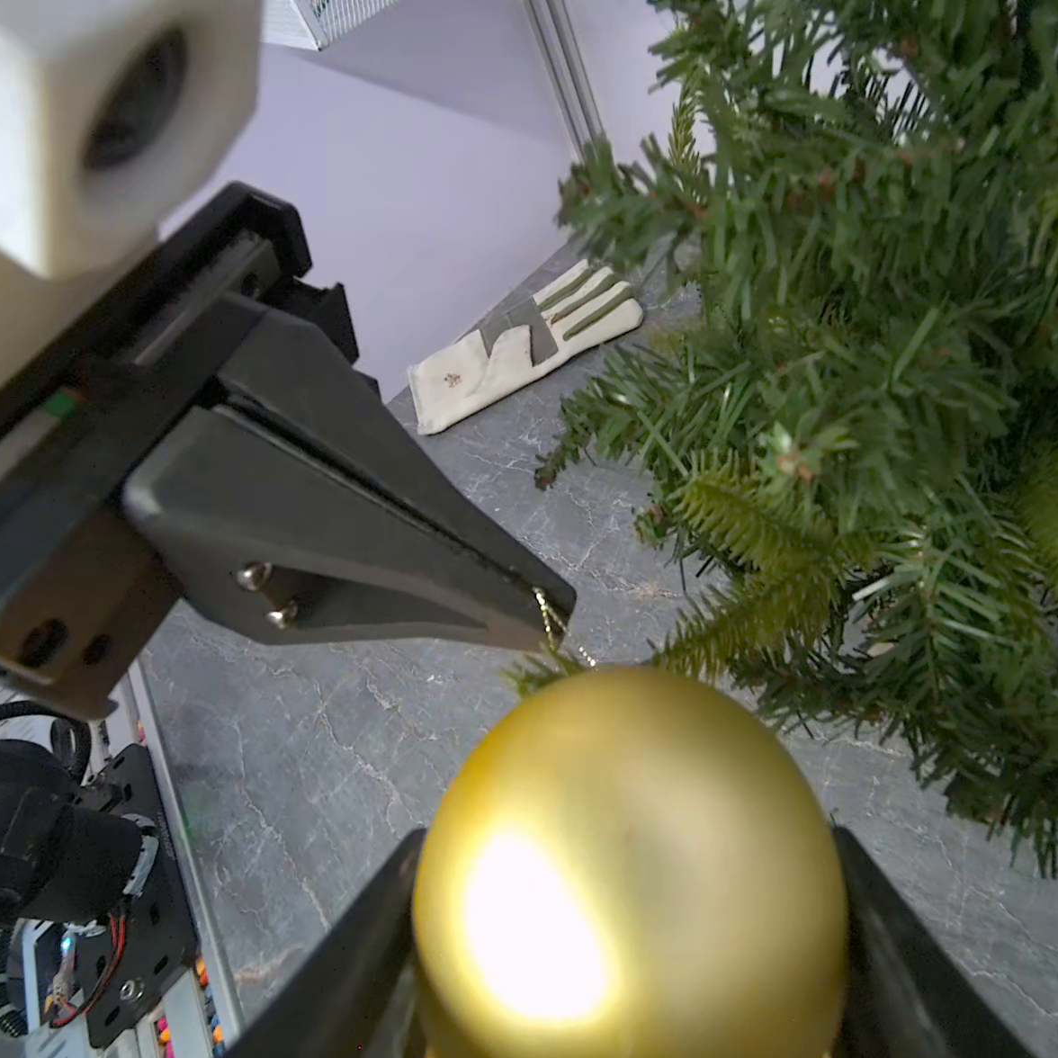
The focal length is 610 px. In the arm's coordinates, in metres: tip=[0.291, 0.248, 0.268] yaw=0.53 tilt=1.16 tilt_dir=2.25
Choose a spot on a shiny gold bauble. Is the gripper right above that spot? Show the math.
Shiny gold bauble: pixel (629, 909)
Spot straight below the gripper: (623, 870)
Offset right in the image ≈ 0.011 m
Offset up in the image ≈ -0.009 m
Image right, in the arm's axes = (cos(yaw), sin(yaw)) = (cos(0.53), sin(0.53)) = (0.863, 0.506)
Image up, in the arm's axes = (-sin(yaw), cos(yaw)) = (-0.506, 0.863)
Move = offset right · image right + offset up · image up = 0.011 · (0.863, 0.506) + (-0.009) · (-0.506, 0.863) = (0.014, -0.002) m
Target = tip + move = (0.291, 0.248) + (0.014, -0.002) = (0.305, 0.246) m
Length of the move = √(0.014² + (-0.002)²) = 0.014 m
Lined up (within 0.02 m)? 0.014 < 0.02, so yes
